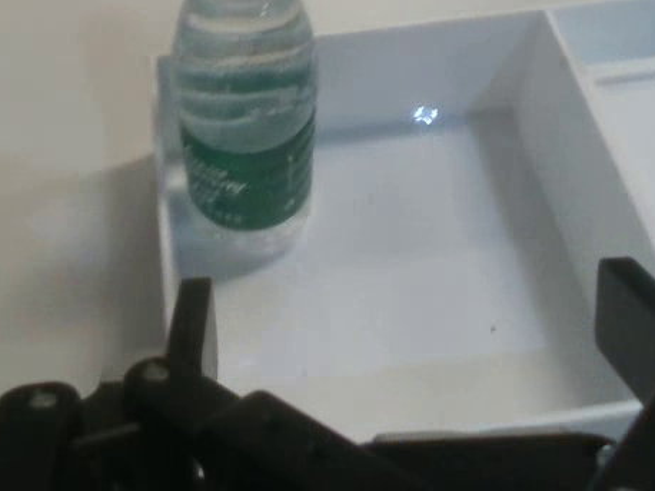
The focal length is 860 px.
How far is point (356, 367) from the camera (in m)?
0.390
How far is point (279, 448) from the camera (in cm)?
10.6
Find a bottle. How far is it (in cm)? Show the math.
Pixel: (243, 50)
Endpoints: (173, 79), (315, 79)
Apparent size = 315 − 173 = 142 px
Physical size ≈ 5.7 cm
Depth = focal length × physical size / apparent size = 860 × 5.7 / 142 = 34.5 cm
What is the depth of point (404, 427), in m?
0.375
